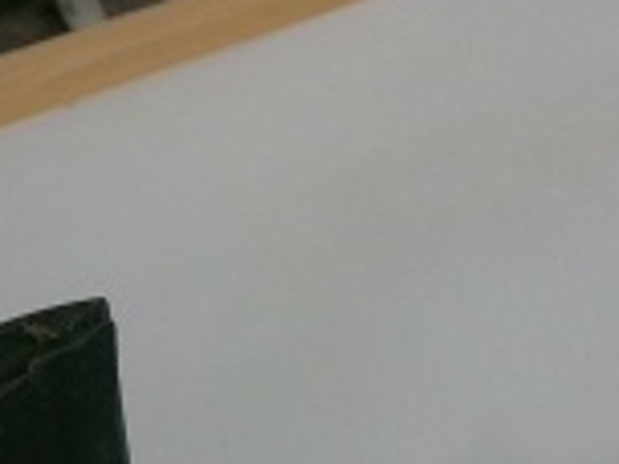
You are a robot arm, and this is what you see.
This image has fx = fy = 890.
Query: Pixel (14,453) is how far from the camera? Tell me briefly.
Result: Approximately 7.6cm.
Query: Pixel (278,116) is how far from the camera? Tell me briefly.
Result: Approximately 36.5cm.
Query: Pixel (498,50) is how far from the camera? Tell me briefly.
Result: Approximately 37.7cm.
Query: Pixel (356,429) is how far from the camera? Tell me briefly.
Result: Approximately 24.8cm.
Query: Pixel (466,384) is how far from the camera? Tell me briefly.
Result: Approximately 25.2cm.
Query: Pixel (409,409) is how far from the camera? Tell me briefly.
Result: Approximately 25.0cm.
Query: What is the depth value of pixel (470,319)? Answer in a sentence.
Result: It's 27.0cm away.
